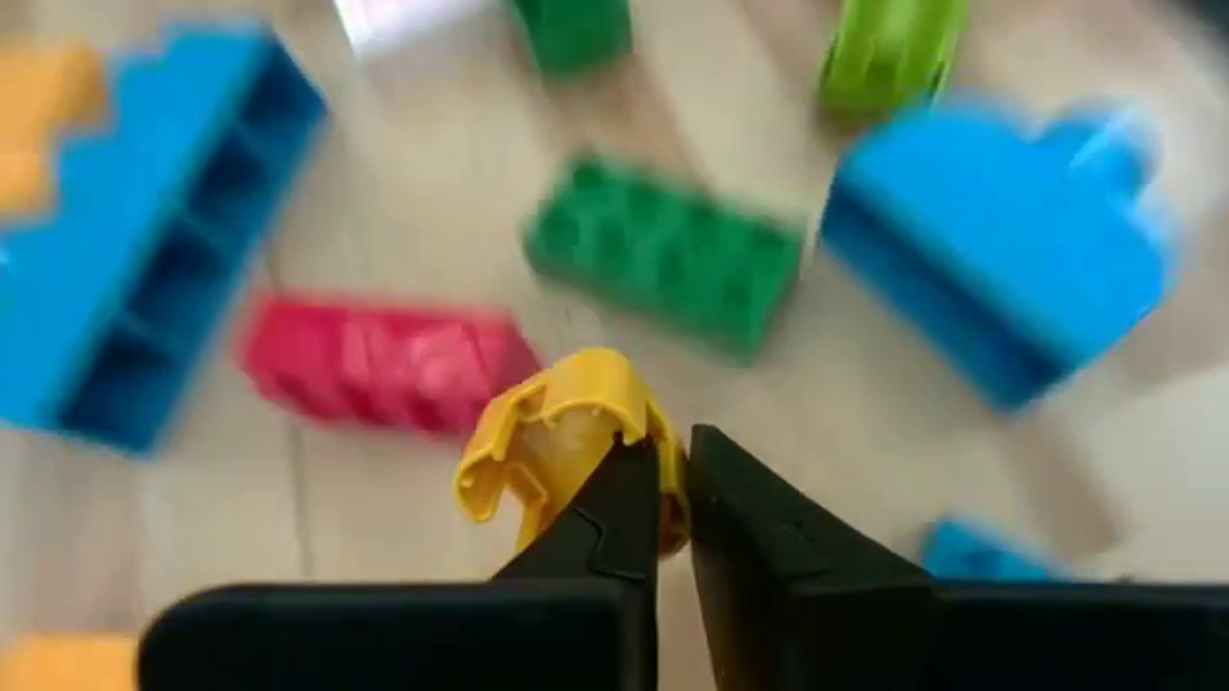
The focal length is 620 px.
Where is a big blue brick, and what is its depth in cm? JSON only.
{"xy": [121, 271], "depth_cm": 15.6}
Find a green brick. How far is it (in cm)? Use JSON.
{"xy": [634, 237], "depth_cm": 15.4}
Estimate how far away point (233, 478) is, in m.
0.164
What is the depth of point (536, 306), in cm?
17.2
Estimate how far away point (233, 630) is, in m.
0.035
